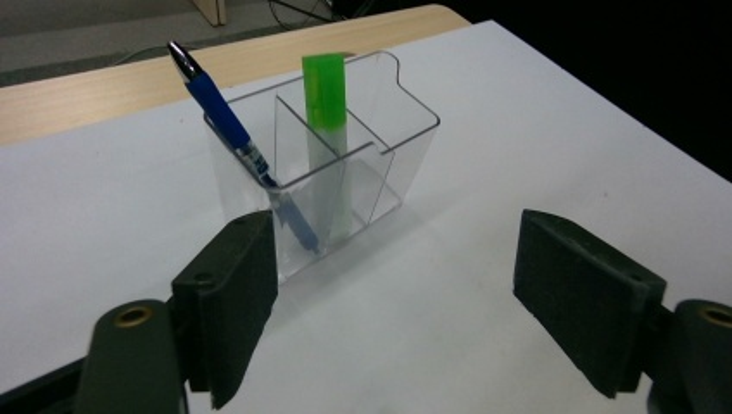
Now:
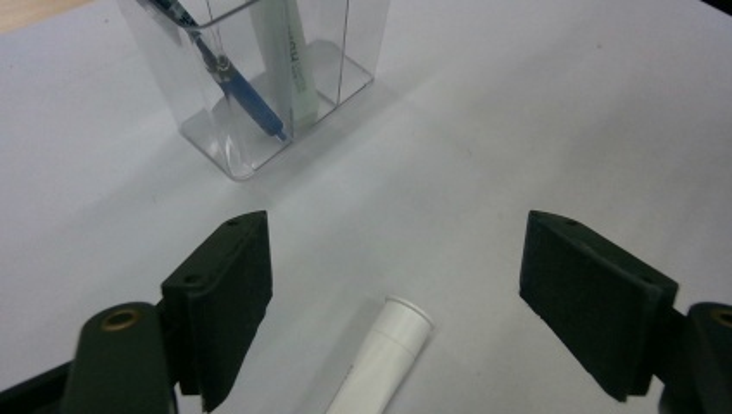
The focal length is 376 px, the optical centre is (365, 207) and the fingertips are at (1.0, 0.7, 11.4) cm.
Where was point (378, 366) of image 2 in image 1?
out of view
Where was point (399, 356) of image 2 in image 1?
out of view
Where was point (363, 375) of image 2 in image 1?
out of view
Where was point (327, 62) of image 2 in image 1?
[364, 182]
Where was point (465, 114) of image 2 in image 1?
[480, 246]
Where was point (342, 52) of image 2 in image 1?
[383, 180]
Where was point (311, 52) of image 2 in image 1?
[353, 173]
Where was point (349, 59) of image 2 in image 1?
[387, 186]
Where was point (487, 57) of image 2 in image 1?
[505, 194]
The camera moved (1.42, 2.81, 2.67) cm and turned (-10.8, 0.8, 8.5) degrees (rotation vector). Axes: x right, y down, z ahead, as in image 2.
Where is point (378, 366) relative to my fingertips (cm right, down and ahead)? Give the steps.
In image 1: out of view, so can't triangulate
Depth by eye ≈ 15.8 cm
Right of the camera = (x - centre x) · depth / focal length = (378 - 365) · 15.8 / 376 = 0.5 cm
Down from the camera = (y - centre y) · depth / focal length = (366 - 207) · 15.8 / 376 = 6.7 cm
Offset = (right, down, depth) - fingertips = (0.5, 6.7, 15.8) - (1.0, 0.7, 11.4) = (-0.5, 6.0, 4.4) cm
Between the fingers? no
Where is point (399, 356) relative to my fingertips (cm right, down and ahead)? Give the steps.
In image 1: out of view, so can't triangulate
Depth by eye ≈ 16.1 cm
Right of the camera = (x - centre x) · depth / focal length = (399 - 365) · 16.1 / 376 = 1.5 cm
Down from the camera = (y - centre y) · depth / focal length = (356 - 207) · 16.1 / 376 = 6.4 cm
Offset = (right, down, depth) - fingertips = (1.5, 6.4, 16.1) - (1.0, 0.7, 11.4) = (0.5, 5.7, 4.7) cm
Between the fingers? no
